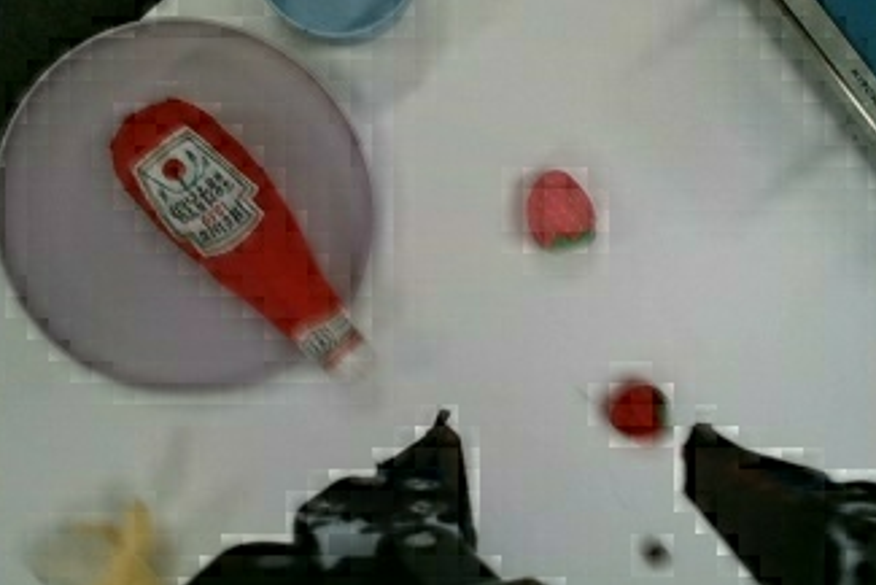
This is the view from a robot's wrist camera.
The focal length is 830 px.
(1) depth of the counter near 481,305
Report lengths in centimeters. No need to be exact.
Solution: The counter near 481,305 sits about 55cm away.
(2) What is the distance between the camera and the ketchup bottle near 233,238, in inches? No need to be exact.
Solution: The camera is 20in from the ketchup bottle near 233,238.
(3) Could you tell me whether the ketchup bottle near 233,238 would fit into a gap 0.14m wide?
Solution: yes
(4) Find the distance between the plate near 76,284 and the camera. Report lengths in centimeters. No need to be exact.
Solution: Somewhere near 54cm.
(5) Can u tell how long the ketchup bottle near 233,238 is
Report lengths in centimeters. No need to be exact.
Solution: Estimated 21cm.
